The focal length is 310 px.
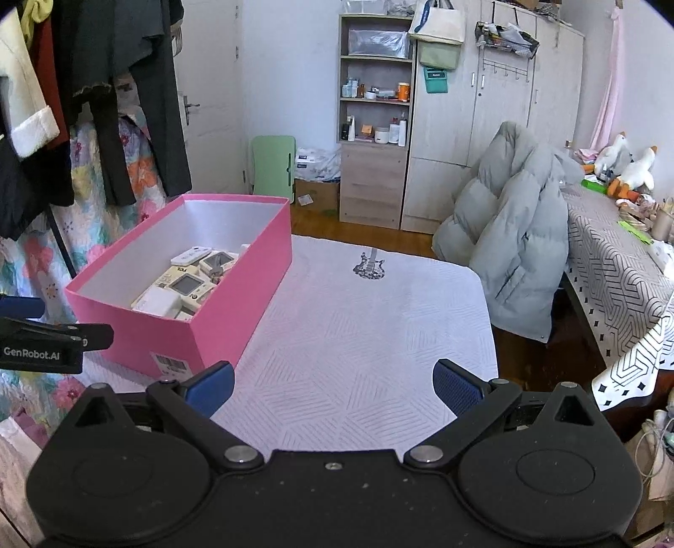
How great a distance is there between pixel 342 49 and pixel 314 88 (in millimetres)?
455

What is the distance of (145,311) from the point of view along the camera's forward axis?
0.334 meters

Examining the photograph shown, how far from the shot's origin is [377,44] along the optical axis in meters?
1.490

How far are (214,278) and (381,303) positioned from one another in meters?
0.248

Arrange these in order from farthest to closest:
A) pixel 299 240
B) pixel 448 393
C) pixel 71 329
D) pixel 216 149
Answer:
pixel 216 149 > pixel 299 240 > pixel 71 329 > pixel 448 393

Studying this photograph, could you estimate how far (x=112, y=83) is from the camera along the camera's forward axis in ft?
2.318

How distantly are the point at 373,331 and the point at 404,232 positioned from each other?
1908 mm

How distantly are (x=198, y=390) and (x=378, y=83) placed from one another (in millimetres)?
2288

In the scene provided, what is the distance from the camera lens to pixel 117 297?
363 millimetres

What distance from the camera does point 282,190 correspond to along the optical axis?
252.0cm

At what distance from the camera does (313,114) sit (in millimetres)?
2105

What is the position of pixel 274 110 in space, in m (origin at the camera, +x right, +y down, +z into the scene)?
(-0.458, -1.443, 2.144)

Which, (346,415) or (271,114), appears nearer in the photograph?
(346,415)

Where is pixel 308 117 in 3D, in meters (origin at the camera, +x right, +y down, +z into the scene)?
(-0.184, -1.346, 2.129)

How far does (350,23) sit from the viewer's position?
1.466 metres

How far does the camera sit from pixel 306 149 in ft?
7.106

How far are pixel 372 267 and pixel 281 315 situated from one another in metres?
0.177

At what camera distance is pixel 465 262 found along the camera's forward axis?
1016mm

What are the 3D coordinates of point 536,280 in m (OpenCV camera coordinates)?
(0.614, -0.041, 0.809)

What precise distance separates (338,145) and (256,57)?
996 millimetres

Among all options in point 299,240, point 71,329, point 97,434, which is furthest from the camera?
point 299,240

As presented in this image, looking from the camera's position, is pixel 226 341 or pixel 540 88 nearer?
pixel 226 341
